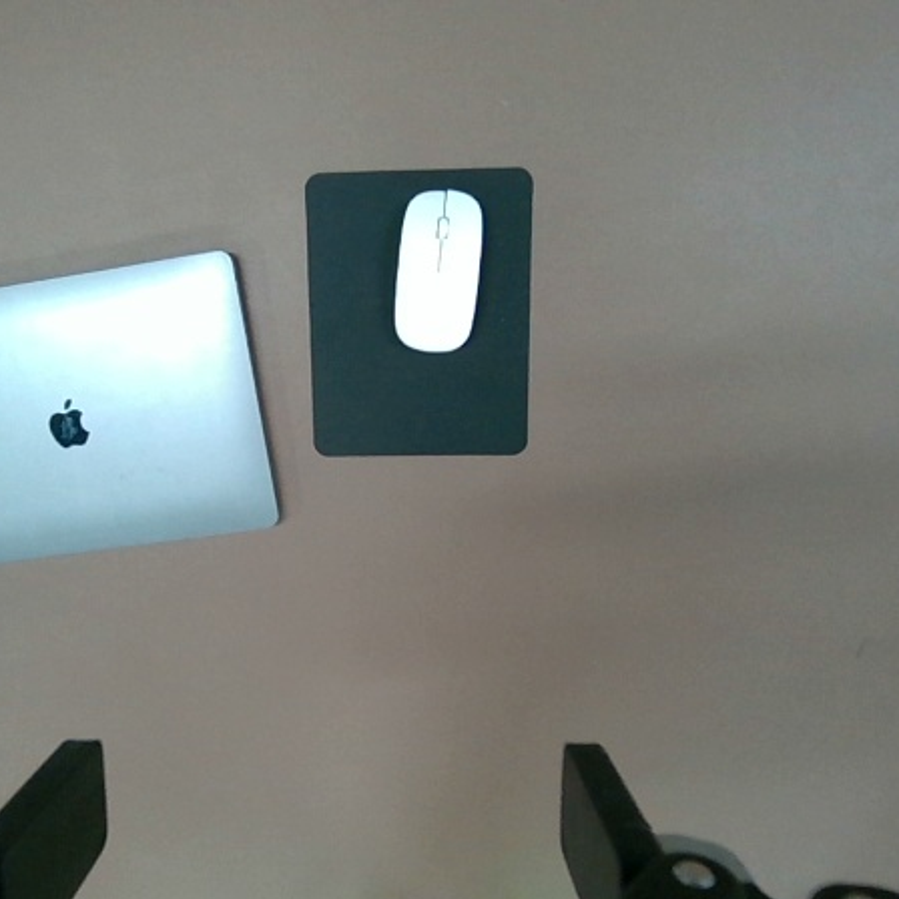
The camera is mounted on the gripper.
<question>Which would need a smaller patch of clear table to be put down, the silver laptop @ (61, 416) or the mouse @ (440, 251)?</question>
<answer>the mouse</answer>
<question>If motion from the silver laptop @ (61, 416)'s position to the mouse @ (440, 251)'s position continued one more equal step, would it end up to the right or left of the mouse @ (440, 251)?</question>
<answer>right</answer>
<question>When handing tools across in bottom-to-top image order, which of the mouse @ (440, 251) or the silver laptop @ (61, 416) passes over last?</question>
<answer>the mouse</answer>
<question>If the items were numbered upward starting from the bottom of the picture, which of the silver laptop @ (61, 416) or the mouse @ (440, 251) gets the smaller number?</question>
<answer>the silver laptop</answer>
<question>Would placing the mouse @ (440, 251) require more free space than placing the silver laptop @ (61, 416)?</question>
<answer>no</answer>
